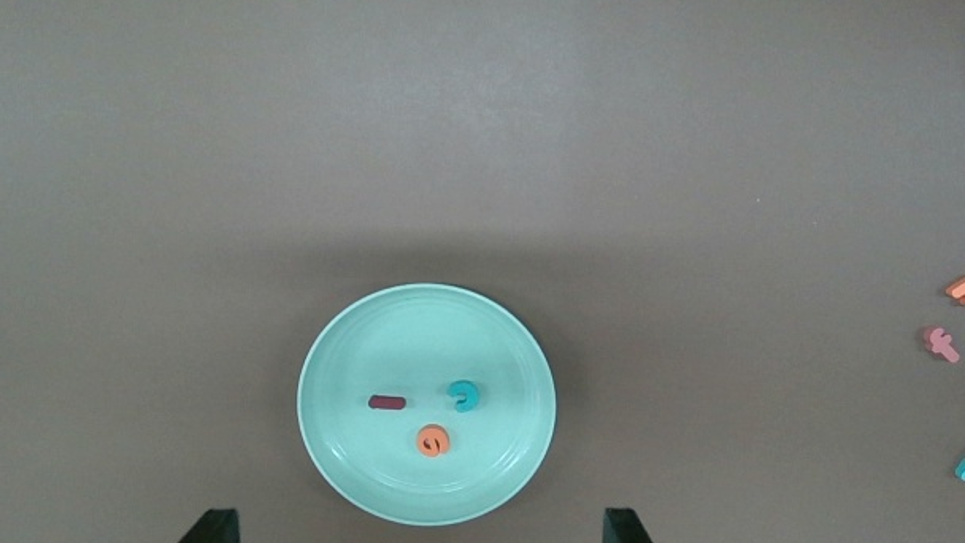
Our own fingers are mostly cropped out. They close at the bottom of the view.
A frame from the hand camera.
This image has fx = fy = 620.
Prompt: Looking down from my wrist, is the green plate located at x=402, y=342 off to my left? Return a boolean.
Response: true

